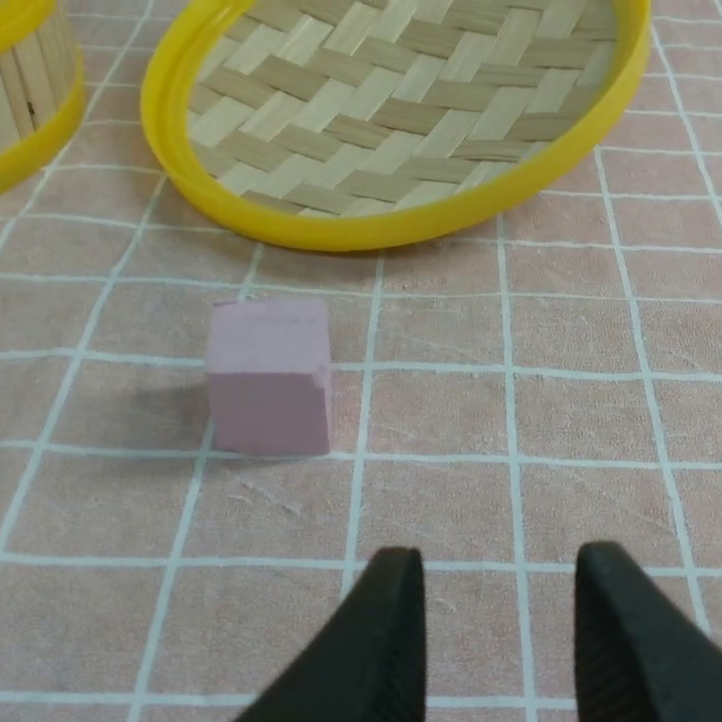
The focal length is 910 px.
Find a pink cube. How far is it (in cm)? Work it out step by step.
Position in the image: (270, 334)
Edge pixels: (268, 300), (268, 454)
Size in the image = 454 − 300 = 154 px
Actual size ≈ 4.8 cm
Distance from the camera = focal length × actual size / size in the image = 910 × 4.8 / 154 = 28.4 cm
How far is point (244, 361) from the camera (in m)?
0.263
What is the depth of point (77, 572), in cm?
25.1
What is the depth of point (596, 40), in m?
0.385
